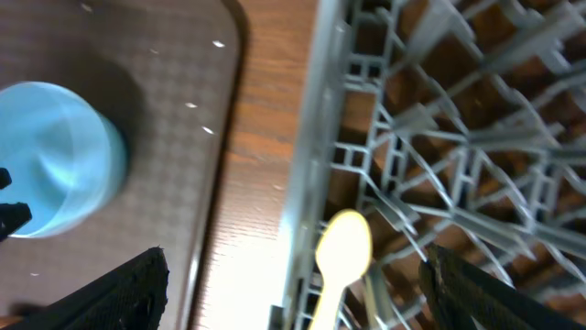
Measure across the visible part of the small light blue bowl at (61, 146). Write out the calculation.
Actual size ~ 12.8 cm
Opposite edges: (63, 87), (63, 231)
Apparent size = 231 - 87 = 144 px
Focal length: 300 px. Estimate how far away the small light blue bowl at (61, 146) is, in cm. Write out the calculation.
Distance = focal length * actual size / apparent size = 300 * 12.8 / 144 = 26.7 cm
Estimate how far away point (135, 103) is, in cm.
26.5
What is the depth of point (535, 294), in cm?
20.6
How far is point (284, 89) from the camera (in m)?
0.245
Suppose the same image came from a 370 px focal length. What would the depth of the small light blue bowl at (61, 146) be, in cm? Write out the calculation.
Distance = focal length * actual size / apparent size = 370 * 12.8 / 144 = 32.9 cm
